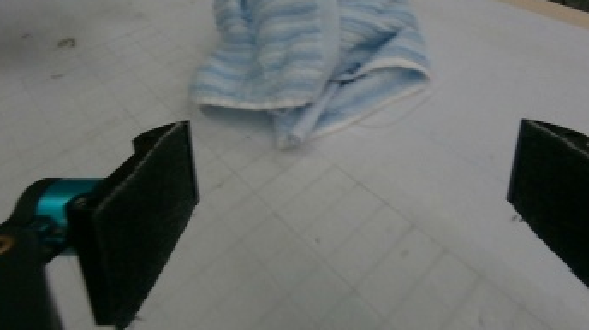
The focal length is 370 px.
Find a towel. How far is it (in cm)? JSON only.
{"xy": [310, 29], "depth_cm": 24.3}
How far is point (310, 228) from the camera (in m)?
0.198
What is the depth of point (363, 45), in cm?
26.7
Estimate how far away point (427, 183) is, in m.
0.215
